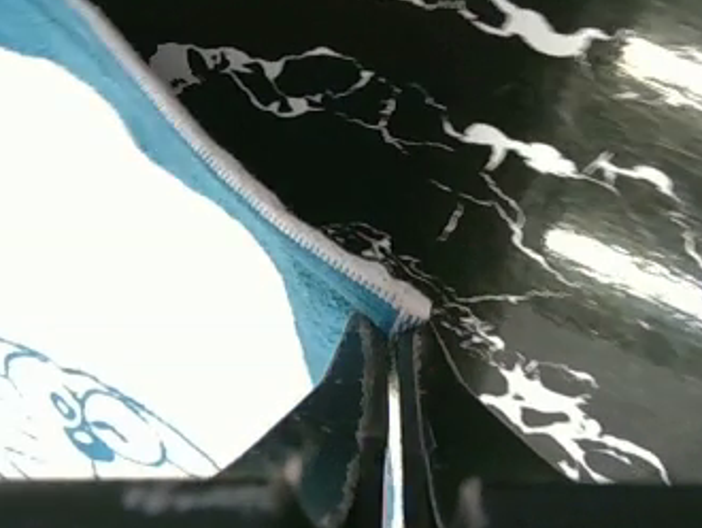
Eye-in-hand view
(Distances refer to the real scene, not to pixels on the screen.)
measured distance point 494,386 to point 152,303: 13.3 cm.
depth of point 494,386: 27.1 cm.
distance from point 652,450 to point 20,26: 23.2 cm.
